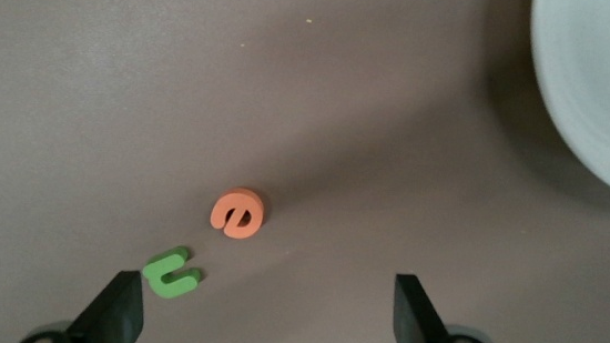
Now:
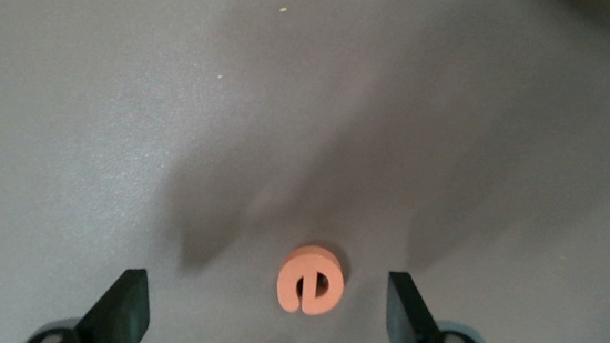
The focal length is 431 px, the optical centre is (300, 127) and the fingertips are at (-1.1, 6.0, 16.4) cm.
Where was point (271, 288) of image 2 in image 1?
[208, 207]
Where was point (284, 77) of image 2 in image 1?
[291, 70]
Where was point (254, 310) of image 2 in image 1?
[188, 216]
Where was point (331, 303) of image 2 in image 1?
[246, 234]
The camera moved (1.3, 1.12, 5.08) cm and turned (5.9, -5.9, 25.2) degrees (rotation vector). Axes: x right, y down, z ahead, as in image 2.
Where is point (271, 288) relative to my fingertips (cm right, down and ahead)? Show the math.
Match in image 1: (208, 207)
Lens distortion: small
With the camera's turn undone = (208, 207) rotated by (-5.9, 5.9, -25.2) degrees = (303, 274)
Disparity in x = 303 - 271 = 32 px
Pixels from centre = 303 - 300 = 3 px
Depth = (focal length * move right - pixels from centre * move ahead) / disparity = (431 * 1.3 - 3 * 5.08) / 32 = (560.3 - 15.24) / 32 = 545.06 / 32 = 17.0 cm
Right of the camera = (x - centre x) * depth / focal length = (271 - 300) * 17.0 / 431 = -1.1 cm
Down from the camera = (y - centre y) * depth / focal length = (288 - 127) * 17.0 / 431 = 6.4 cm
Offset = (right, down, depth) - fingertips = (-1.1, 6.4, 17.0) - (-1.1, 6.0, 16.4) = (0.0, 0.4, 0.6) cm
Between the fingers? maybe
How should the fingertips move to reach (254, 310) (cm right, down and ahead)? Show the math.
Match in image 1: (188, 216)
Lens distortion: small
With the camera's turn undone = (188, 216) rotated by (-5.9, 5.9, -25.2) degrees = (289, 291)
Disparity in x = 289 - 254 = 35 px
Pixels from centre = 289 - 300 = -11 px
Depth = (focal length * move right - pixels from centre * move ahead) / disparity = (431 * 1.3 - (-11) * 5.08) / 35 = (560.3 - (-55.88)) / 35 = 616.18 / 35 = 17.6 cm
Right of the camera = (x - centre x) * depth / focal length = (254 - 300) * 17.6 / 431 = -1.9 cm
Down from the camera = (y - centre y) * depth / focal length = (310 - 127) * 17.6 / 431 = 7.5 cm
Offset = (right, down, depth) - fingertips = (-1.9, 7.5, 17.6) - (-1.1, 6.0, 16.4) = (-0.8, 1.5, 1.2) cm
Between the fingers? maybe
